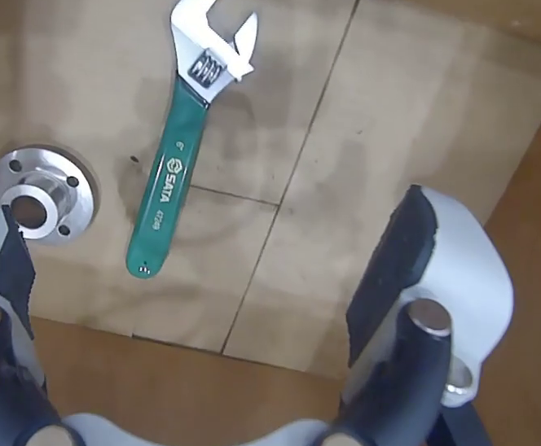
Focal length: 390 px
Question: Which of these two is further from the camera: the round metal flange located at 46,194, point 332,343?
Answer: Point 332,343.

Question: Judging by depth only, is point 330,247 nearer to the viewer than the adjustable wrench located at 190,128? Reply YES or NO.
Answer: NO.

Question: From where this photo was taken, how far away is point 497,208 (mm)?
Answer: 229 mm.

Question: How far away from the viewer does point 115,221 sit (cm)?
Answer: 20.6 cm.

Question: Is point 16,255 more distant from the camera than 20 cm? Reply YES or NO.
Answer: NO.

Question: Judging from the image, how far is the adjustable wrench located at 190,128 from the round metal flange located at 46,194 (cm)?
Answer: 7.6 cm.

